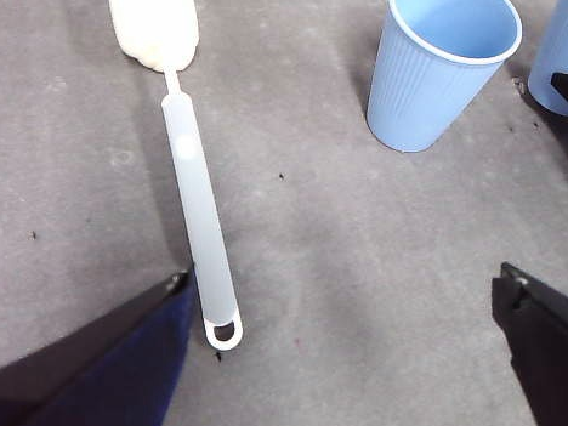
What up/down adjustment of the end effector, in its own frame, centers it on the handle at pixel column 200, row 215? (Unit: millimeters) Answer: Move the gripper 63 mm down.
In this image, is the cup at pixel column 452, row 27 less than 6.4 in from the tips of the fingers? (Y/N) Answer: N
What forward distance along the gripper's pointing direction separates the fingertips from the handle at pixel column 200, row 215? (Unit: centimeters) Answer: Roughly 17.6 cm ahead of the tips.
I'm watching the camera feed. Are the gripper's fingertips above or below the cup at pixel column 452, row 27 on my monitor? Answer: The gripper's fingertips appear below the cup at pixel column 452, row 27 in the picture.
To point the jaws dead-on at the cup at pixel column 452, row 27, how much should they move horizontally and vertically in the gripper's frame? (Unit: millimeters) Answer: The gripper should go 70 mm to the right and 34 mm up.
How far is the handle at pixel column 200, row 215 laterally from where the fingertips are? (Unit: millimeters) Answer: I'd say 84 mm to the left.
